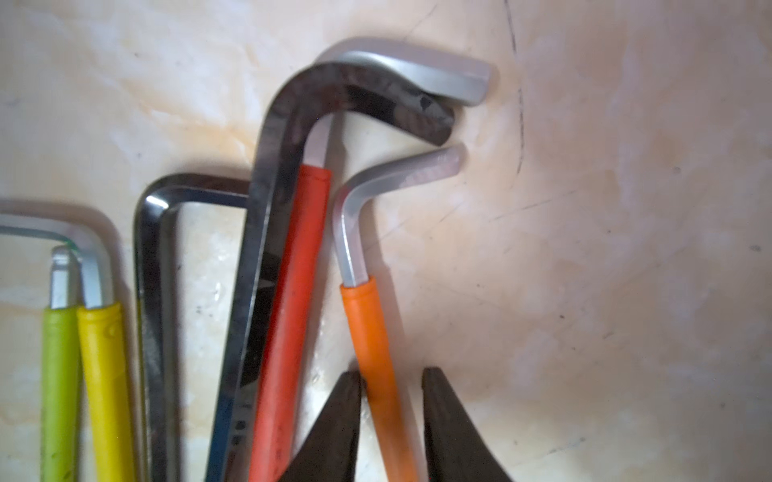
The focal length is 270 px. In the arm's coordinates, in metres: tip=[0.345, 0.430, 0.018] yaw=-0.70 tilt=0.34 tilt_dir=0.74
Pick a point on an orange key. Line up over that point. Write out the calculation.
Orange key: pixel (370, 329)
Going straight down, the gripper lands at: (400, 395)
Gap right in the picture: about -0.010 m
Gap up in the picture: about 0.024 m
Picture right, in the arm's axes = (cos(yaw), sin(yaw)) = (cos(-0.70), sin(-0.70)) = (0.765, -0.644)
Picture up, in the arm's axes = (-sin(yaw), cos(yaw)) = (0.644, 0.765)
Move = gap right * picture right + gap up * picture up = -0.010 * (0.765, -0.644) + 0.024 * (0.644, 0.765) = (0.008, 0.025) m
Goal = tip + move = (0.345, 0.430) + (0.008, 0.025) = (0.353, 0.455) m
Length of the move = sqrt(0.008^2 + 0.025^2) = 0.026 m
Already lined up (within 0.02 m)? 0.026 >= 0.02, so no
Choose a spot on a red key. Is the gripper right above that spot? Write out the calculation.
Red key: pixel (292, 293)
Going straight down, the gripper lands at: (400, 395)
Gap right in the picture: about -0.034 m
Gap up in the picture: about 0.037 m
Picture right, in the arm's axes = (cos(yaw), sin(yaw)) = (cos(-0.70), sin(-0.70)) = (0.765, -0.644)
Picture up, in the arm's axes = (-sin(yaw), cos(yaw)) = (0.644, 0.765)
Move = gap right * picture right + gap up * picture up = -0.034 * (0.765, -0.644) + 0.037 * (0.644, 0.765) = (-0.002, 0.050) m
Goal = tip + move = (0.345, 0.430) + (-0.002, 0.050) = (0.343, 0.480) m
Length of the move = sqrt((-0.002)^2 + 0.050^2) = 0.050 m
Lined up (within 0.02 m)? 0.050 >= 0.02, so no
